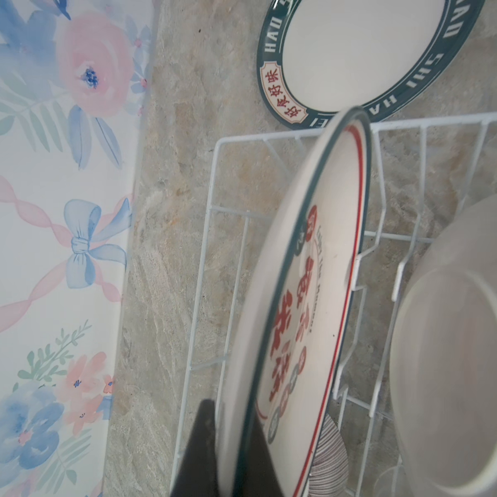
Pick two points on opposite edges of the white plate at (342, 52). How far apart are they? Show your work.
Real span ≈ 18.5 cm
Edges: (256, 64), (447, 64)
Apparent span = 447 − 256 = 191 px
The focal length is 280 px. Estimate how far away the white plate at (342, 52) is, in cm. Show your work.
Depth = focal length × real span / apparent span = 280 × 18.5 / 191 = 27.1 cm
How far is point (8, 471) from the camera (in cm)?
44.7
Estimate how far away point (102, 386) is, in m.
0.55
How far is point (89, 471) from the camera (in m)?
0.56
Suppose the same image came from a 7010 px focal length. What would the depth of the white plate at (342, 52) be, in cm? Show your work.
Depth = focal length × real span / apparent span = 7010 × 18.5 / 191 = 679.0 cm
